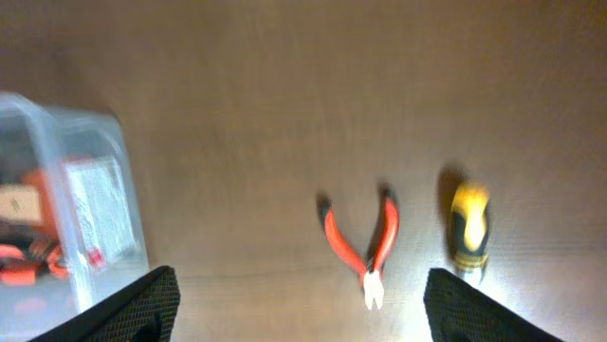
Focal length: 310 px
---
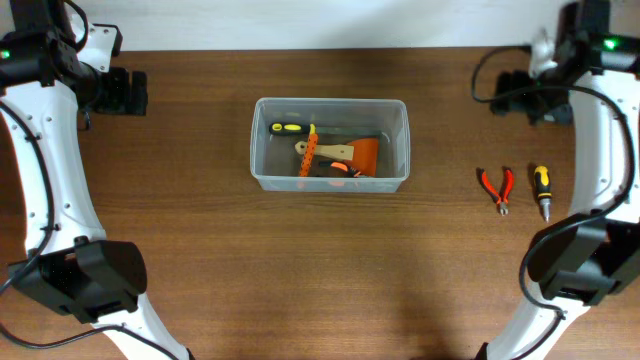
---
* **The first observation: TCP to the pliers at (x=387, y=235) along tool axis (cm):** 15.8
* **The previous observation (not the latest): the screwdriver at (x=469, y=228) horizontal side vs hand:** right
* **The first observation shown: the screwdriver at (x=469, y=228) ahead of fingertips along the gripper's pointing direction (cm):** 14.0
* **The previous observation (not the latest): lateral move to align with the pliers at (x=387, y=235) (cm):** 7.8 right
